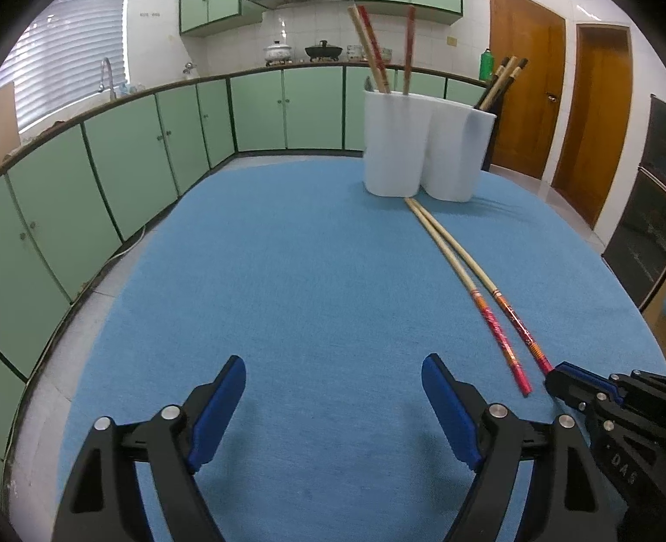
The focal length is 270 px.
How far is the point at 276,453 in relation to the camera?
10.5 centimetres

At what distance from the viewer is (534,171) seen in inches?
81.35

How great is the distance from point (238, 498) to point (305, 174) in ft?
1.180

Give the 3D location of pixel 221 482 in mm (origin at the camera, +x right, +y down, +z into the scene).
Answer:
(-55, 103, 90)

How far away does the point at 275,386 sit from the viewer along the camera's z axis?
0.134 m

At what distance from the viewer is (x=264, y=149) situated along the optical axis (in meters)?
2.017

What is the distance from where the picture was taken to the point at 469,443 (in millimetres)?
59

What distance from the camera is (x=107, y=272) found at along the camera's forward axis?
96.6 cm

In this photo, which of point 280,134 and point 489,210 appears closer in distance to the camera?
point 489,210

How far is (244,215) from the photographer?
27.0cm

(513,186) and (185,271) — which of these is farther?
(513,186)

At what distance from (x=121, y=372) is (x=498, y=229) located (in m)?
0.378

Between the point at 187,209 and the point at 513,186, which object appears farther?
the point at 513,186

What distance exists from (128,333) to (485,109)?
0.423 m

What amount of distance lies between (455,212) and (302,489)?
11.63 inches

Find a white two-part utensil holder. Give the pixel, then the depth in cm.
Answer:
(420, 146), 25.3 cm

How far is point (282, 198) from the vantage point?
0.297 meters

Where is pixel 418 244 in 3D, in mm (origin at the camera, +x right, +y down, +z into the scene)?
(77, -25, 231)

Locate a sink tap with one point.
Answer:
[110,82]

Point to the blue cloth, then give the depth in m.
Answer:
(290,272), 0.202 m
